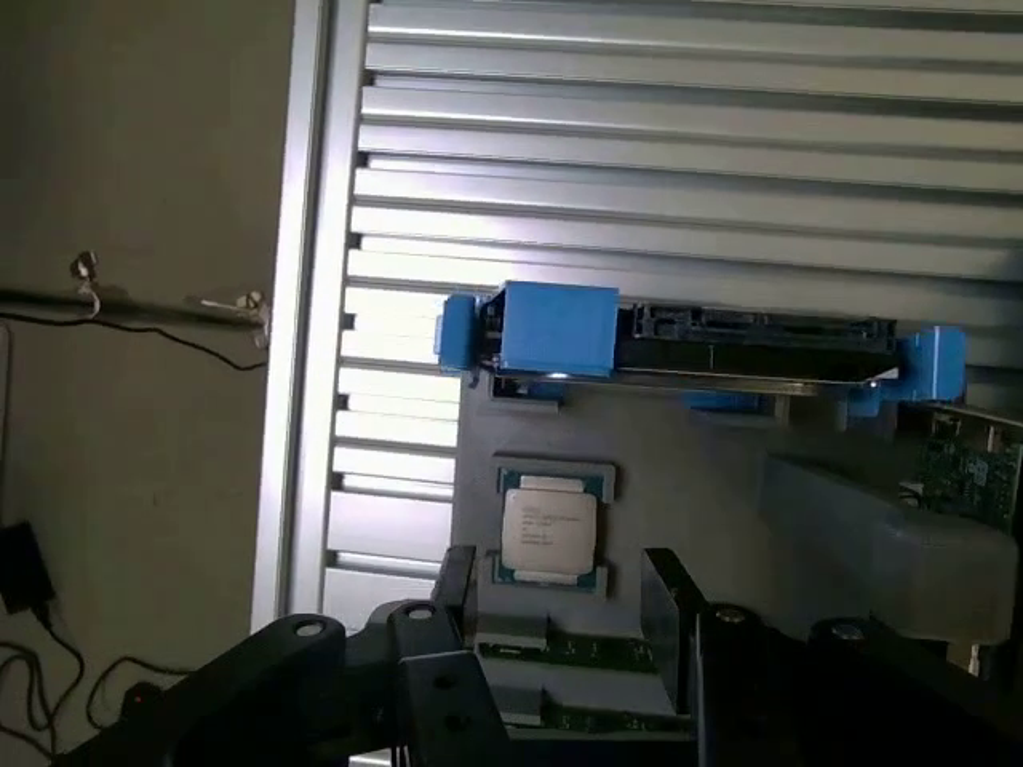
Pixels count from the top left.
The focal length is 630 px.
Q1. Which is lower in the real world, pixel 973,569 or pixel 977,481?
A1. pixel 977,481

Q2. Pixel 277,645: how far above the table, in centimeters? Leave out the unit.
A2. 21.2

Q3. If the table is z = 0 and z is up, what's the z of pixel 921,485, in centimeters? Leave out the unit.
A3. 3.2

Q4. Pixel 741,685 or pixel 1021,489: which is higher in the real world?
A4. pixel 741,685

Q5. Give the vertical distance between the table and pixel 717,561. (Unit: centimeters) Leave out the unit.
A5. 0.0

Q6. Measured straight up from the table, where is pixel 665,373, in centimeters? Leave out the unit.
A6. 15.2

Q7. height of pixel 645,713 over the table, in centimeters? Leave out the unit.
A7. 0.0

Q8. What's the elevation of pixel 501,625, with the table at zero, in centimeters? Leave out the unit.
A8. 1.6

